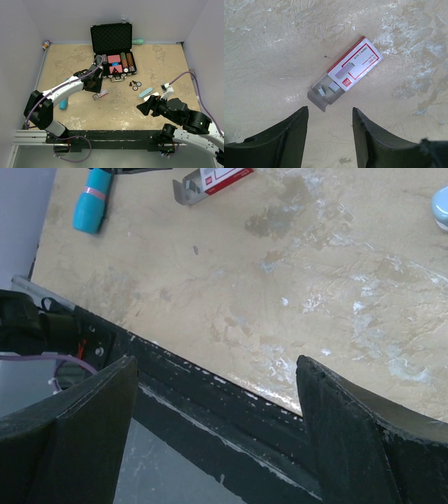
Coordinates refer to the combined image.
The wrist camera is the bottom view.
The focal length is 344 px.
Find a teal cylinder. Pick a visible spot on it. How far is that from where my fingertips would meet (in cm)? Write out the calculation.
Where the fingertips would meet: pixel (213, 383), depth ≈ 14.8 cm
Teal cylinder: pixel (91, 201), depth ≈ 55.2 cm
Forward = object depth − fingertip depth = 55.2 − 14.8 = 40.4 cm
Right of the fingertips ≈ -20.3 cm
Down from the fingertips ≈ -22.2 cm
Total distance = √(forward² + right² + down²) = √(40.4² + (-20.3)² + (-22.2)²) = 50.4 cm
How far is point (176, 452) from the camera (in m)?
0.43
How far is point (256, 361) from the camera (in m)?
0.39
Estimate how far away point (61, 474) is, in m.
0.08
